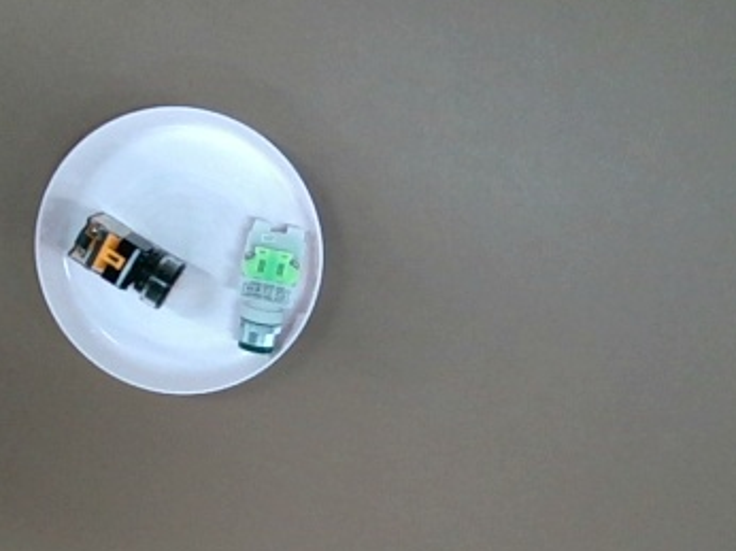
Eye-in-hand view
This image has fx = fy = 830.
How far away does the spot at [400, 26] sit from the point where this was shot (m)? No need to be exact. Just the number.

0.52

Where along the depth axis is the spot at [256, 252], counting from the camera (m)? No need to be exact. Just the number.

0.51

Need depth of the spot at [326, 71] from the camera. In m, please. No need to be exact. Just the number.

0.52

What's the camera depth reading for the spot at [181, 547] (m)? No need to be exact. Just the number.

0.57

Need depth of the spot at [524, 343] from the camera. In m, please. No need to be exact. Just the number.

0.56

